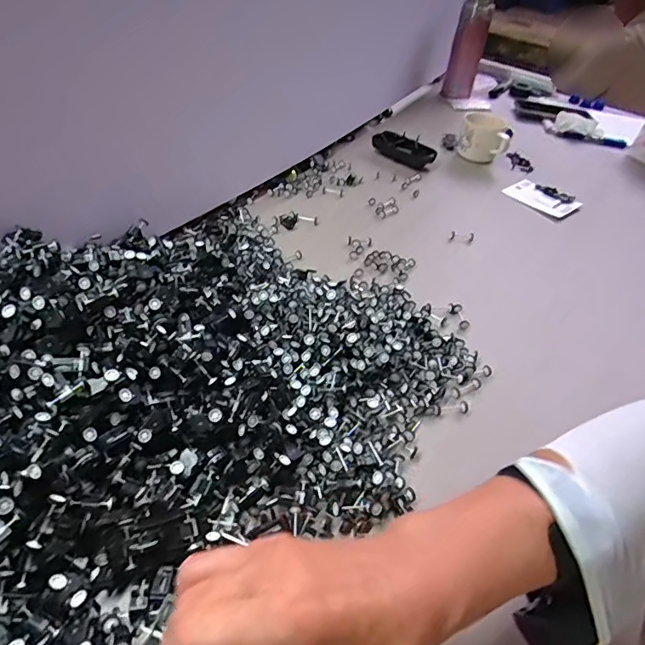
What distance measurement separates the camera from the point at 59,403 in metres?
0.333

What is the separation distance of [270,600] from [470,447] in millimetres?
275

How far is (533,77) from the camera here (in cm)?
108.1

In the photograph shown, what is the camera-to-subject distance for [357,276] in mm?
573

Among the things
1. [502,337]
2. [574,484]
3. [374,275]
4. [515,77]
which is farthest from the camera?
[515,77]

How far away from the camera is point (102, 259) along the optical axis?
44.7cm

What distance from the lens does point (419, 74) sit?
3.473 ft

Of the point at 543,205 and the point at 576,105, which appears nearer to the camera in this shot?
the point at 543,205

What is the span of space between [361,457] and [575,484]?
16.6 centimetres

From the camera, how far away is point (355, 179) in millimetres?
737

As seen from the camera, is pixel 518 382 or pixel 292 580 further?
pixel 518 382

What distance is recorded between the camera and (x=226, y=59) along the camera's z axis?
1196 millimetres

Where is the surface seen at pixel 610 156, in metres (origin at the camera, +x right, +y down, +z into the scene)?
(0.550, -0.316, 0.928)

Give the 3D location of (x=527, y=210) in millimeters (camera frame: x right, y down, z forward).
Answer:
(314, -171, 745)

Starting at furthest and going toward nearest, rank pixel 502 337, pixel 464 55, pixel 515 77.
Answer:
pixel 515 77 > pixel 464 55 > pixel 502 337

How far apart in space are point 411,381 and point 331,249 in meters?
0.230

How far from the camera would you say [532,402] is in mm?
923

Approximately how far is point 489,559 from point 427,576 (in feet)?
0.112

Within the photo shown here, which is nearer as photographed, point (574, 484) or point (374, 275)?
point (574, 484)

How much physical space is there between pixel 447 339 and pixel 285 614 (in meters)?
0.349

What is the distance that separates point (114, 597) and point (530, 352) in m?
0.735

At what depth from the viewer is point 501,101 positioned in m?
1.006

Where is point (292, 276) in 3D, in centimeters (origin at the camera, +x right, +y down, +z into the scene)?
(-3.2, -4.9, 51.5)
